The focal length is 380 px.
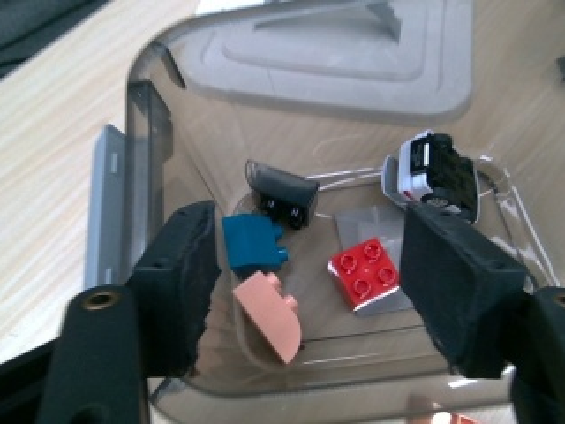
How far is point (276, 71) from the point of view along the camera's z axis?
12.34 inches

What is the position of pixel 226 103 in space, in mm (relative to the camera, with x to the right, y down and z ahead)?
(-46, -89, 314)

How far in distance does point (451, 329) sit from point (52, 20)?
165.2 cm

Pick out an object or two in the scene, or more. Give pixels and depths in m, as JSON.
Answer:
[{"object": "red brick", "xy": [362, 269], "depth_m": 0.225}, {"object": "black-and-white toy car", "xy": [433, 174], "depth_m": 0.213}, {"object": "bin", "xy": [133, 106], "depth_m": 0.151}, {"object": "blue brick", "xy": [251, 242], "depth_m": 0.226}, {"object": "salmon brick", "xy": [271, 313], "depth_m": 0.204}]

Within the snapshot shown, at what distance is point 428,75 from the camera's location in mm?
303

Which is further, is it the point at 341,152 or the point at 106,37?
the point at 106,37

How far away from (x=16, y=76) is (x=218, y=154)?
212 millimetres

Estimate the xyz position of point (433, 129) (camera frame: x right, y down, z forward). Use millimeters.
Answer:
(114, -62, 291)

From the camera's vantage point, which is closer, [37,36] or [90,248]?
[90,248]

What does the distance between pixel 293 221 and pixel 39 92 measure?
0.849 feet

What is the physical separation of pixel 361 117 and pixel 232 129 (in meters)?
0.10

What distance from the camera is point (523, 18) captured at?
335mm

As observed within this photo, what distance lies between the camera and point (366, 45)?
1.047ft

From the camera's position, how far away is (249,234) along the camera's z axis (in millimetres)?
227

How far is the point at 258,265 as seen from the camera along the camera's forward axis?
22.0cm

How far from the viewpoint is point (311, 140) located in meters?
0.29

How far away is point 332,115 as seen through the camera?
300 millimetres

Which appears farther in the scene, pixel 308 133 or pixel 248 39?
pixel 248 39
